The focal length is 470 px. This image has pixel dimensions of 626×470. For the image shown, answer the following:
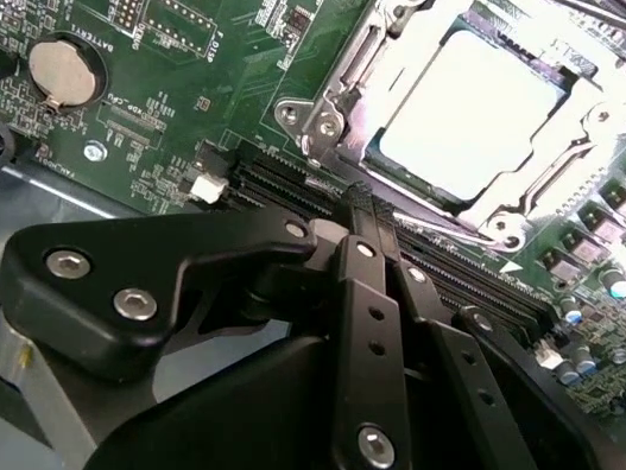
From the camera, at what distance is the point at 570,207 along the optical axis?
164mm

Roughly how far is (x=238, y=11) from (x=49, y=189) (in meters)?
0.091

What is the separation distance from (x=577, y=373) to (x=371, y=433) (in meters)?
0.177

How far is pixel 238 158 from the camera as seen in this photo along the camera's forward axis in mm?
151

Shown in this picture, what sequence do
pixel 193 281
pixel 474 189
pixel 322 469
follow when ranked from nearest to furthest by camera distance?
pixel 322 469 → pixel 193 281 → pixel 474 189

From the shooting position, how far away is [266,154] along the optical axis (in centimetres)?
16.1

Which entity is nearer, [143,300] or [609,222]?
[143,300]

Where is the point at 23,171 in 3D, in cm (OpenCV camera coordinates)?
(-10.1, -2.2, 16.6)

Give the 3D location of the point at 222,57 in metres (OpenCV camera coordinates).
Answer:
(-0.027, -0.054, 0.145)

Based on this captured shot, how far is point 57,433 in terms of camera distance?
6.9 centimetres

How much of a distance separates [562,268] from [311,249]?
0.110 meters

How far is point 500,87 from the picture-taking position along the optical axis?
0.136m

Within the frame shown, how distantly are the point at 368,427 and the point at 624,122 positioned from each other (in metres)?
0.135

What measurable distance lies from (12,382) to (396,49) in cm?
12.0

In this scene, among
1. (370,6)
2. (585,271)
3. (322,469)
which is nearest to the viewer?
(322,469)

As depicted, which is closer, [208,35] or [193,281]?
[193,281]

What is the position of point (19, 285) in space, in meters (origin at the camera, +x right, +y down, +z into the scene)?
(-0.042, 0.007, 0.068)

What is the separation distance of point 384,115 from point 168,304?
0.311ft

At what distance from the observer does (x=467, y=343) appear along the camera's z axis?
0.096m

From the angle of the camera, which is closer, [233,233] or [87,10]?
[233,233]

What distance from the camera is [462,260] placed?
0.179m

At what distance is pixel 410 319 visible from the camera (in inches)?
4.08

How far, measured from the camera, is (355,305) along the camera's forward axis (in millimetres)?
90
